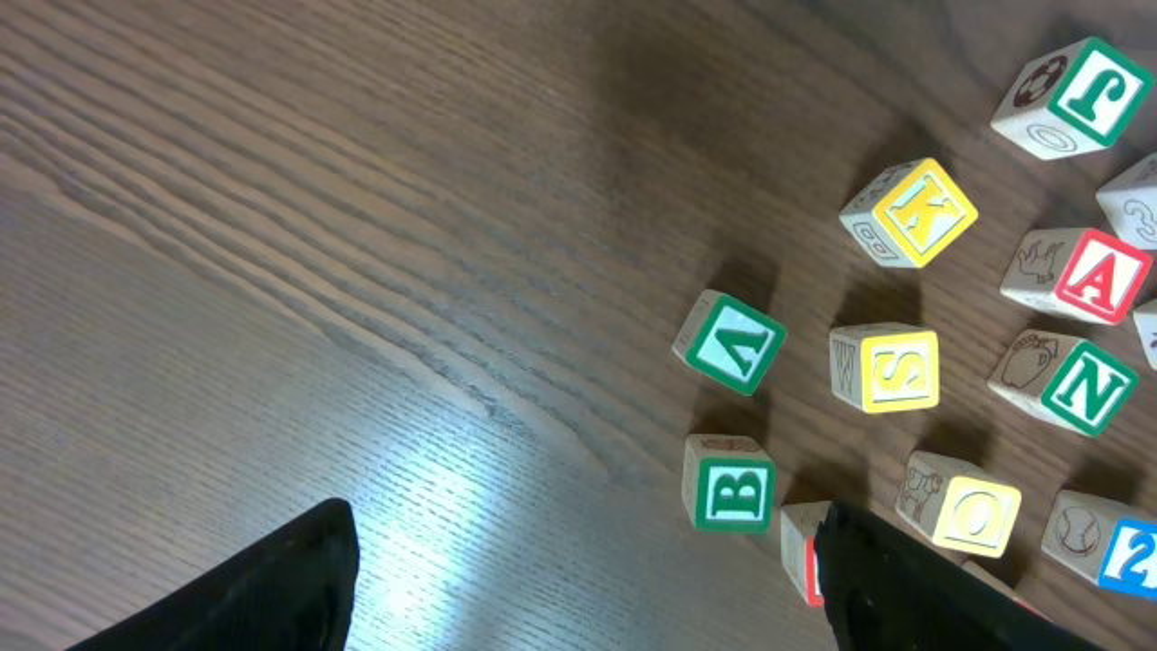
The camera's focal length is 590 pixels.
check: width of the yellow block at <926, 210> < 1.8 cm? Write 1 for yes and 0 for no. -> 0
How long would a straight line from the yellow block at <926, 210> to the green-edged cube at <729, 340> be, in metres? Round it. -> About 0.09 m
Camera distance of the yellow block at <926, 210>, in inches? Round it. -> About 9 in
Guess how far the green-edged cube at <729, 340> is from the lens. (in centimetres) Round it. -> About 22 cm
